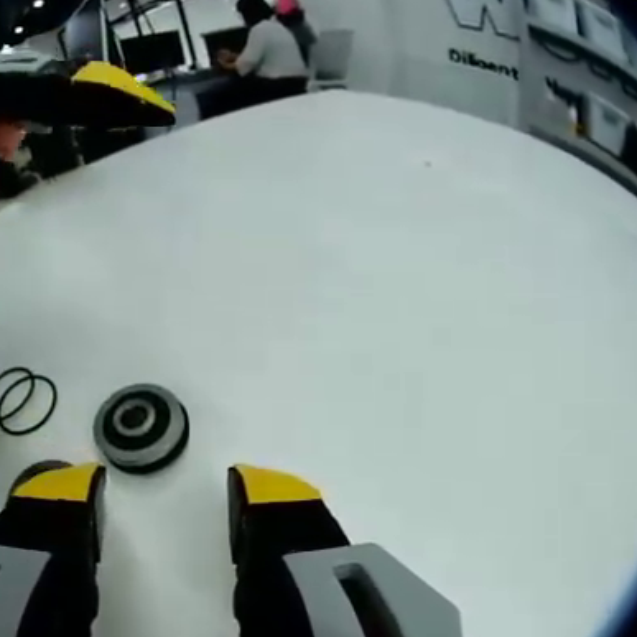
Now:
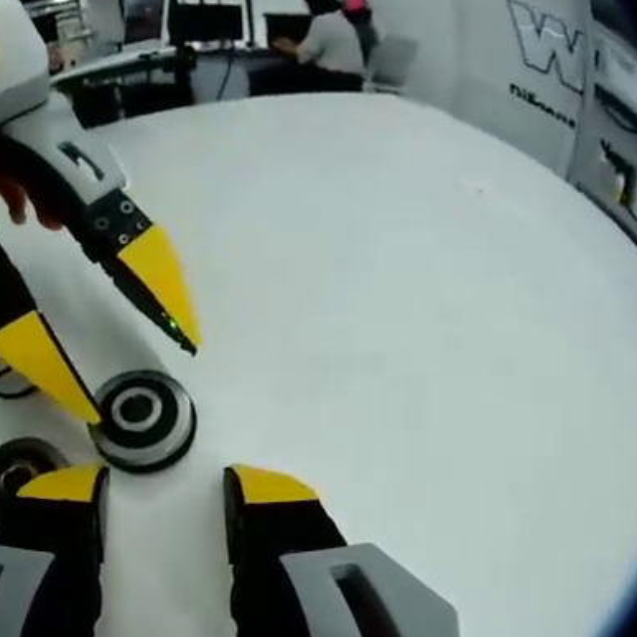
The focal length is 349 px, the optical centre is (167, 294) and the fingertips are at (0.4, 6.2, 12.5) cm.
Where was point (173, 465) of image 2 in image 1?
[169, 466]
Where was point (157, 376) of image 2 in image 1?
[151, 388]
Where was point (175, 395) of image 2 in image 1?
[167, 403]
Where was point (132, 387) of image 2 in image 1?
[129, 400]
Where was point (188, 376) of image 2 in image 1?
[178, 385]
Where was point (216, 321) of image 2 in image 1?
[199, 331]
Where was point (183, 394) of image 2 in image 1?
[175, 401]
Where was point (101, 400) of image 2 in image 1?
[103, 415]
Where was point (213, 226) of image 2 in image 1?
[179, 247]
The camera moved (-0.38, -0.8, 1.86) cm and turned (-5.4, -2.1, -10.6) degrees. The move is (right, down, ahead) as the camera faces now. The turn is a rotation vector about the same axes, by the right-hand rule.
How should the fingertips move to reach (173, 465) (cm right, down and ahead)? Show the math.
Match in image 1: (169, 466)
Lens distortion: large, but it has little effect on this depth
With the camera's turn undone = (169, 466) rotated by (5.4, 2.1, 10.6) degrees = (154, 426)
Parallax in y = 426 - 465 = -39 px
Pixels from centre = 426 - 294 = 132 px
Depth = (focal length * move down - pixels from centre * move ahead) / parallax = (349 * (-0.8) - 132 * 1.86) / (-39) = (-279.2 - 245.52) / (-39) = -524.72 / (-39) = 13.5 cm
Right of the camera ~ 0.3 cm
Down from the camera ~ 7.2 cm
From the fingertips = (right, down, depth) - fingertips = (0.3, 7.2, 13.5) - (0.4, 6.2, 12.5) = (-0.1, 1.0, 1.0) cm
Is that point where the fingertips would close? maybe
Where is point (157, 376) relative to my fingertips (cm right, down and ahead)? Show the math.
Match in image 1: (151, 388)
Lens distortion: small
With the camera's turn undone = (151, 388) rotated by (5.4, 2.1, 10.6) degrees = (150, 350)
Parallax in y = 350 - 376 = -26 px
Pixels from centre = 350 - 294 = 56 px
Depth = (focal length * move down - pixels from centre * move ahead) / parallax = (349 * (-0.8) - 56 * 1.86) / (-26) = (-279.2 - 104.16) / (-26) = -383.36 / (-26) = 14.7 cm
Right of the camera = (x - centre x) * depth / focal length = (157 - 167) * 14.7 / 349 = -0.4 cm
Down from the camera = (y - centre y) * depth / focal length = (376 - 294) * 14.7 / 349 = 3.5 cm
From the fingertips = (right, down, depth) - fingertips = (-0.4, 3.5, 14.7) - (0.4, 6.2, 12.5) = (-0.8, -2.7, 2.2) cm
Is that point where the fingertips would close? no
